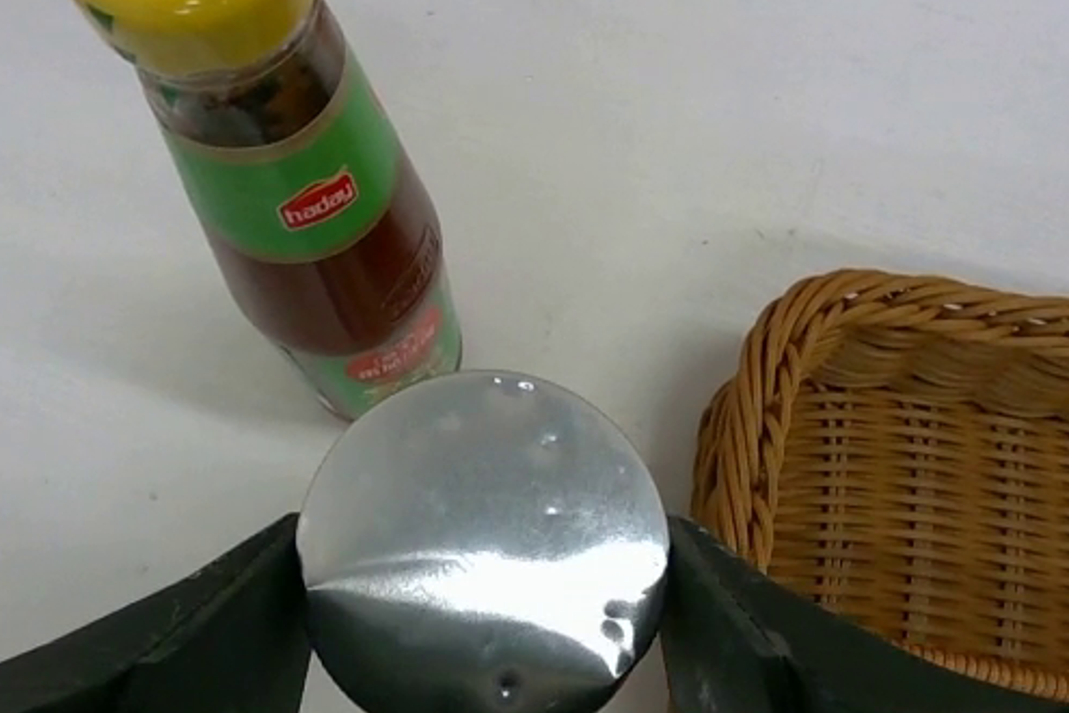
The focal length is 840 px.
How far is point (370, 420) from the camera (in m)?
0.127
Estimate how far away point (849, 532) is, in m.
0.271
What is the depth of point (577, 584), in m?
0.120
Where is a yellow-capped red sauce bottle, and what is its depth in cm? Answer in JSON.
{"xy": [303, 193], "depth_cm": 14.5}
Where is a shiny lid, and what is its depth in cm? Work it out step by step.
Pixel: (486, 549)
Opposite edges: (301, 562), (668, 562)
Apparent size = 668 - 301 = 367 px
Physical size ≈ 5.3 cm
Distance = focal length * physical size / apparent size = 840 * 5.3 / 367 = 12.1 cm
